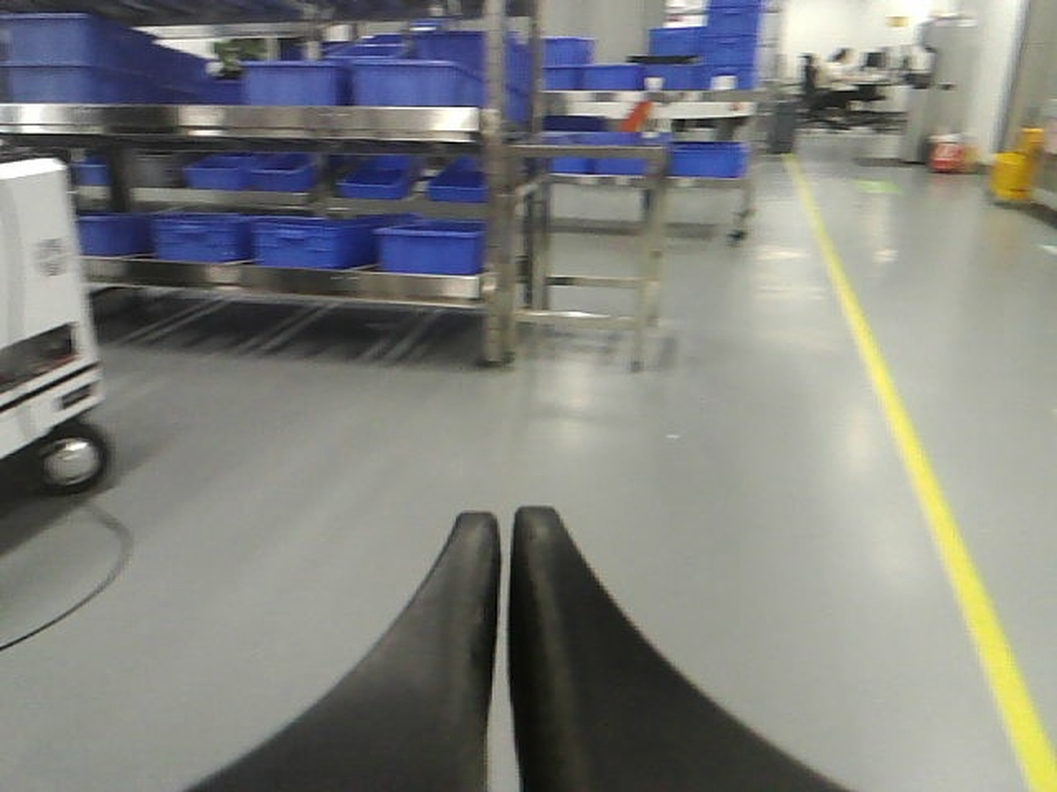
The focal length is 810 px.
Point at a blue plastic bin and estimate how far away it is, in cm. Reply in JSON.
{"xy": [435, 246], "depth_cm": 268.9}
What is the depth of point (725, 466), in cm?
217.2
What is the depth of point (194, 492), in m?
2.07
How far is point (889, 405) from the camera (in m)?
2.55
